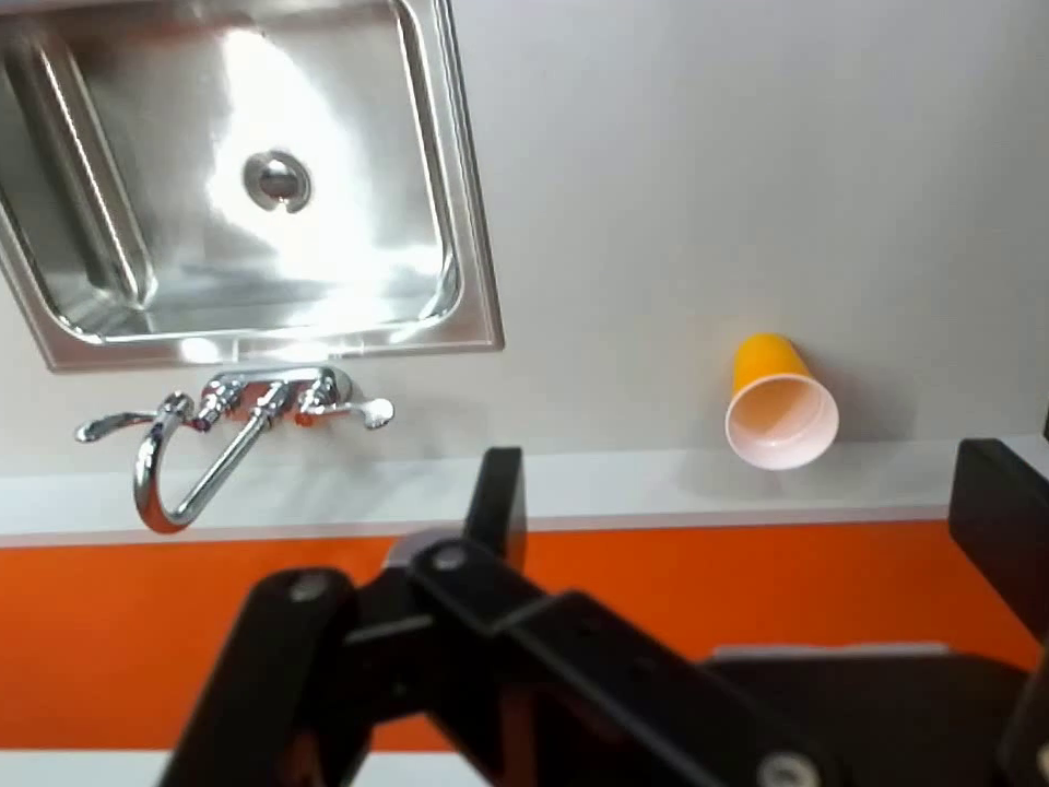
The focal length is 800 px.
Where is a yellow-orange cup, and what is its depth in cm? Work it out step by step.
Position in the image: (782, 411)
Edge pixels: (728, 440), (811, 375)
Size in the image = √((811 - 728)² + (440 - 375)²) = 105 px
Actual size ≈ 9.0 cm
Distance = focal length · actual size / size in the image = 800 · 9.0 / 105 = 68.6 cm
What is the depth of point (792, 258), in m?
0.720
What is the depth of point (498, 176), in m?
0.703
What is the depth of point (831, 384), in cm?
78.0
